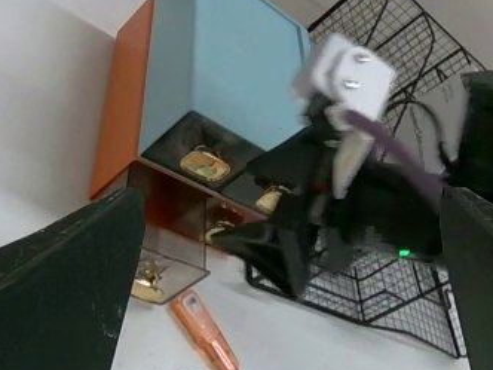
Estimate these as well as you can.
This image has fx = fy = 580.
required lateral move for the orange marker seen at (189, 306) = left
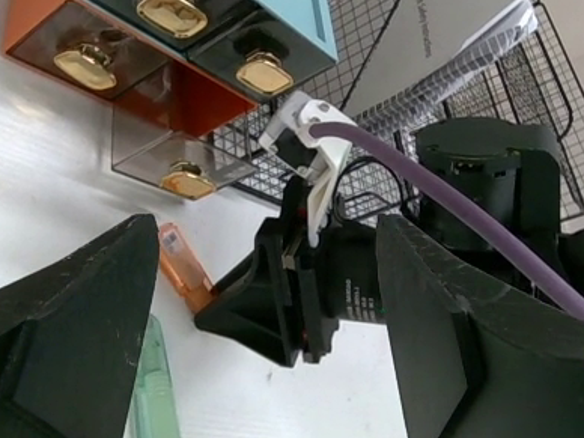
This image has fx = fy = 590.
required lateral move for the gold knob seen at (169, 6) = left
